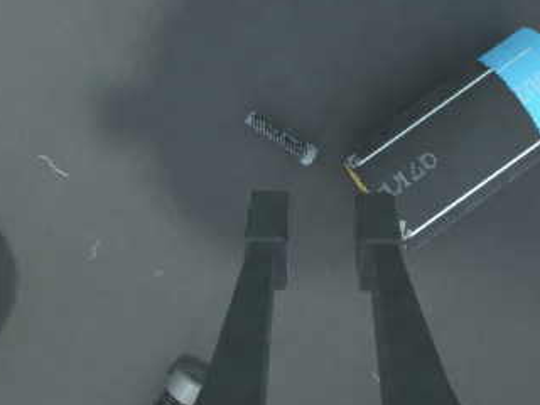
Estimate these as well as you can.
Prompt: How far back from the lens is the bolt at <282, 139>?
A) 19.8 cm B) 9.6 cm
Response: A)

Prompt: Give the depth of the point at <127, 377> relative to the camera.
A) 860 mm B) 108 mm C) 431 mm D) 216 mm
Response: D)

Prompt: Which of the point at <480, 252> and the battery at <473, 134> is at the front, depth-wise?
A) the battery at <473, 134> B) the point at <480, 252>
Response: A)

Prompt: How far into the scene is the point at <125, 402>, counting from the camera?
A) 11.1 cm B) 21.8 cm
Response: B)

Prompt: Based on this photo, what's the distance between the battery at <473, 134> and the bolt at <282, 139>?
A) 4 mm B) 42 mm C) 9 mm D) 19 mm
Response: B)

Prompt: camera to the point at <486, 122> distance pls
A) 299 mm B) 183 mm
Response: B)

